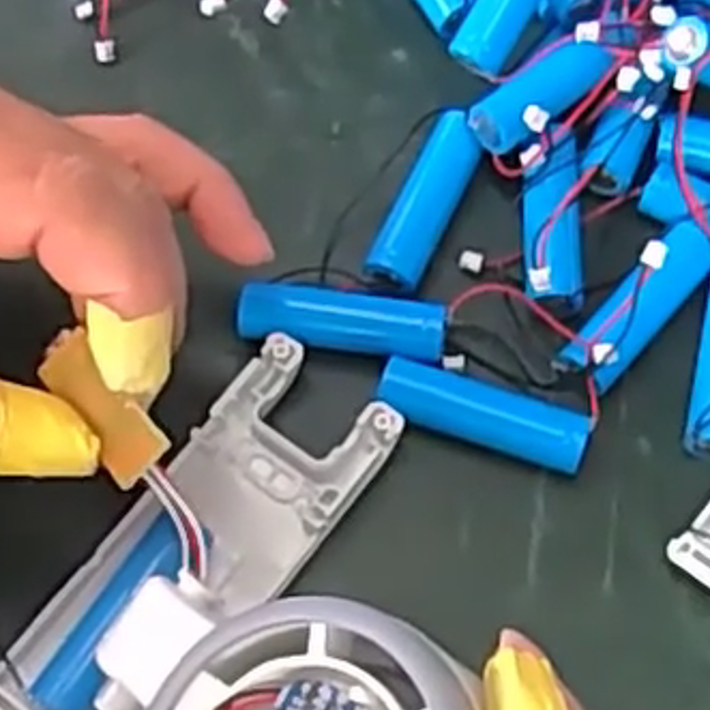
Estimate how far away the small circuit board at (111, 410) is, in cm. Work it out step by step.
Endpoints: (51, 343), (150, 470)
Real span ≈ 3.2 cm
Span in the image = sqrt((150 - 51)^2 + (470 - 343)^2) = 161 px
Focal length ≈ 1310 px
Distance = focal length * real span / span in the image = 1310 * 3.2 / 161 = 26.0 cm
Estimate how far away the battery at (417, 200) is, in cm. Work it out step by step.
Endpoints: (465, 112), (383, 277)
Real span ≈ 4.7 cm
Span in the image = sqrt((465 - 383)^2 + (277 - 112)^2) = 184 px
Distance = focal length * real span / span in the image = 1310 * 4.7 / 184 = 33.5 cm
